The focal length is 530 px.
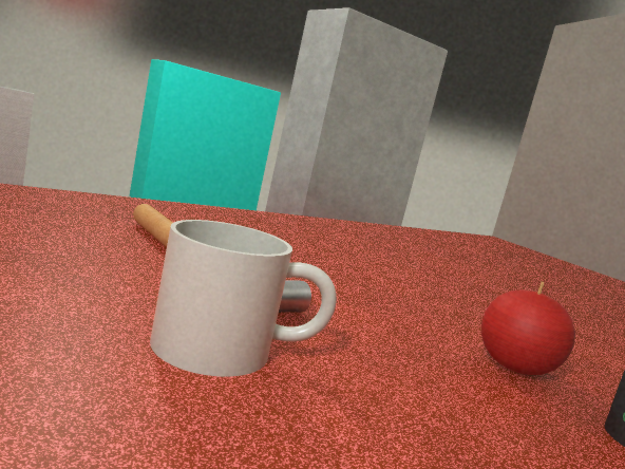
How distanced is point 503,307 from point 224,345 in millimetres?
233

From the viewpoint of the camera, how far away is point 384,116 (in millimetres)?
2117

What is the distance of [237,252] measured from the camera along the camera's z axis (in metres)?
0.30

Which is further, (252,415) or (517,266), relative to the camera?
(517,266)

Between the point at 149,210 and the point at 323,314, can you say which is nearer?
the point at 323,314

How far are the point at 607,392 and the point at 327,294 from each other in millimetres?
268

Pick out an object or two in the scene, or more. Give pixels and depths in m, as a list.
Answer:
- mug [228, 298]: 0.308 m

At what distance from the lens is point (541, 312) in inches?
16.20

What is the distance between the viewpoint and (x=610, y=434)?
36.1 cm

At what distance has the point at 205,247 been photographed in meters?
0.30

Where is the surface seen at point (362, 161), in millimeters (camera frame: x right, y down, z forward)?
(198, -290, 2116)

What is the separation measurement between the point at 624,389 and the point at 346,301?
24.3 centimetres

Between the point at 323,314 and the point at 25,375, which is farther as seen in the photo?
the point at 323,314

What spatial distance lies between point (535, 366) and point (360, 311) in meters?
0.16

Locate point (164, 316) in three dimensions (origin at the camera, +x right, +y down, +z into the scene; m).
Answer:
(-0.089, 0.049, 0.322)

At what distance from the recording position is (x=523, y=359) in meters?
0.41

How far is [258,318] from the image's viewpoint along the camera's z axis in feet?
1.05

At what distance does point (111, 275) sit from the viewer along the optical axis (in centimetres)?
44.4
